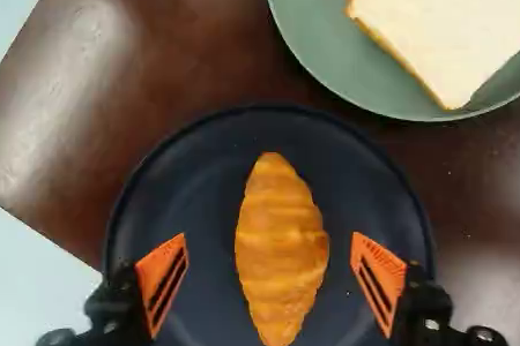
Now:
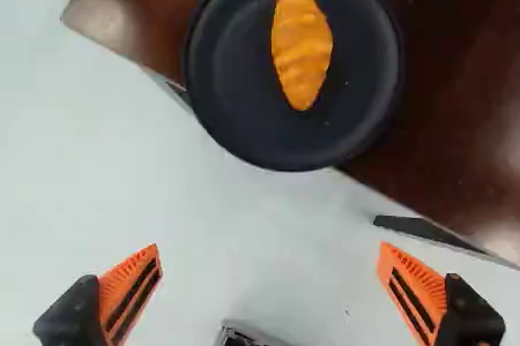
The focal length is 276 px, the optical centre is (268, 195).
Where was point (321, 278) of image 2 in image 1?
out of view
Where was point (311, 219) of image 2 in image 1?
hidden
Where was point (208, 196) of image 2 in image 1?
hidden
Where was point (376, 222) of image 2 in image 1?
hidden
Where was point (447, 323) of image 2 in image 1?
on the gripper
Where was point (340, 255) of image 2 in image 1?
hidden
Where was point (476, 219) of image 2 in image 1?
out of view
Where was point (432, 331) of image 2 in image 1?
on the gripper
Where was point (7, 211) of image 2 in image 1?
out of view
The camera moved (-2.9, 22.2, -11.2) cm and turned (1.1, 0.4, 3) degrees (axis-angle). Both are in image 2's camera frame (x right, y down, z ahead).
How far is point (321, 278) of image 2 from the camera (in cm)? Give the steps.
Same point in image 1: out of view, so can't triangulate
Depth by eye ~ 104.9 cm
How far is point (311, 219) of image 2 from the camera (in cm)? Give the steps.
Same point in image 1: hidden, so can't triangulate
Depth by eye ~ 104.7 cm
